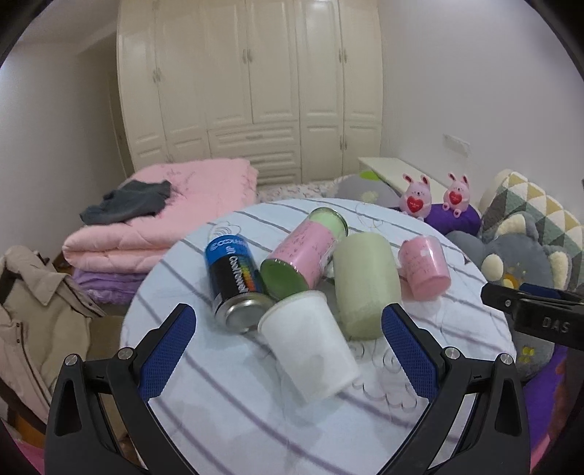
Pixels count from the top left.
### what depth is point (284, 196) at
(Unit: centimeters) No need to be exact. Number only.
150

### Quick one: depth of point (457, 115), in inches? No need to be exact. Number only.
35

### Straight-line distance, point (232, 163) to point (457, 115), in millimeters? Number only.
1450

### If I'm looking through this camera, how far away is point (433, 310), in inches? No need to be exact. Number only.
9

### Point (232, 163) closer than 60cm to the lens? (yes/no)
no

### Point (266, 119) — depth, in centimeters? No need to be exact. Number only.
168

